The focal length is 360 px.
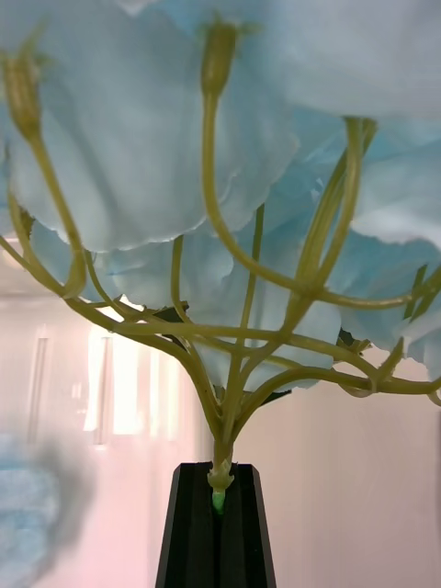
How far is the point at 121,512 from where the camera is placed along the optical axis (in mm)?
228

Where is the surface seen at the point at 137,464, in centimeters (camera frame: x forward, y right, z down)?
(23.8, -5.4, 11.3)

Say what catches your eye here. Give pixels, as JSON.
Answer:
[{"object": "bloom", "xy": [185, 138]}]

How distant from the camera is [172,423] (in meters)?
0.252

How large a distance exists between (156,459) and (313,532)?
0.377 ft

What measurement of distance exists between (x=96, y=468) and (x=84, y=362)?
2.82 inches

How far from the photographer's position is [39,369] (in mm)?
258

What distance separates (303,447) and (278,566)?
0.075m

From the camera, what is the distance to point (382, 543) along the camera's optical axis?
23.3 centimetres

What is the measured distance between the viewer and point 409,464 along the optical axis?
245 mm

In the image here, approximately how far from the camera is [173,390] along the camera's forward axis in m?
0.260

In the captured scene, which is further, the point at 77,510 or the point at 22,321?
the point at 22,321

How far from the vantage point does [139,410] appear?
255 millimetres

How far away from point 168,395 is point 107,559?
10.5 centimetres

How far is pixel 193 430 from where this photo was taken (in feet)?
0.819

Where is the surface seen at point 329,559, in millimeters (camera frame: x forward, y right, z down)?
(232, 72, 173)
